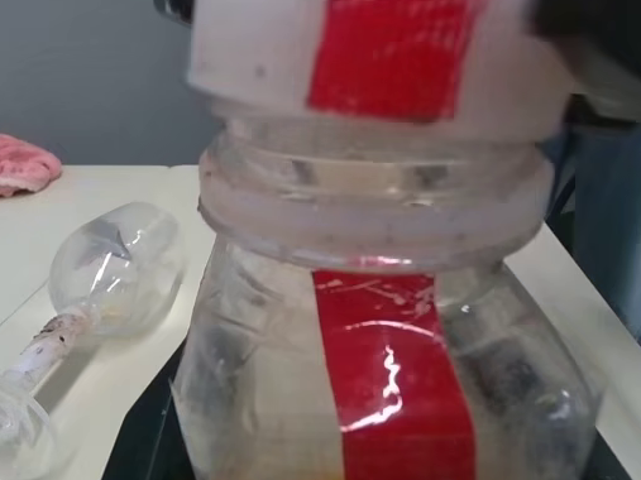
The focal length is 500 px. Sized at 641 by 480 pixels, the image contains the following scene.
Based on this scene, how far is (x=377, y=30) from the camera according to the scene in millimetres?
74

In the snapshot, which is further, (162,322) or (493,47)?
(162,322)

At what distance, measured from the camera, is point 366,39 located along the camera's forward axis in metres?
0.075

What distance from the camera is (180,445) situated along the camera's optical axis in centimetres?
6.1

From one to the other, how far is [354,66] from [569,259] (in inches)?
18.70

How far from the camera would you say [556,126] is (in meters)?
0.069

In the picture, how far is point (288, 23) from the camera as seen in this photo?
0.255 feet

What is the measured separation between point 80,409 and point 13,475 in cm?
4.6

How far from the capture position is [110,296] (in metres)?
0.291

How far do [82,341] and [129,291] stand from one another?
48mm

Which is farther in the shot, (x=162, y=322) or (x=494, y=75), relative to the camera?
(x=162, y=322)

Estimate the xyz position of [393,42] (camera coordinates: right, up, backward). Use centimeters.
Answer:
(1.0, 2.8, -7.4)

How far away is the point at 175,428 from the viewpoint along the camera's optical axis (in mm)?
62

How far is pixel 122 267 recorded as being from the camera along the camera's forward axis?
11.77 inches

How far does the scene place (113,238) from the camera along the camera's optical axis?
0.990 ft

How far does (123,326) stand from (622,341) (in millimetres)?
311

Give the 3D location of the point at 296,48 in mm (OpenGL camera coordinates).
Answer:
(-4, 29, -78)

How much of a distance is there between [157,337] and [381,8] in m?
0.283

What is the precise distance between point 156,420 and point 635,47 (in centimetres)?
7.5

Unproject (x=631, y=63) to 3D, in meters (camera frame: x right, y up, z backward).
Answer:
(0.038, 0.021, -0.064)
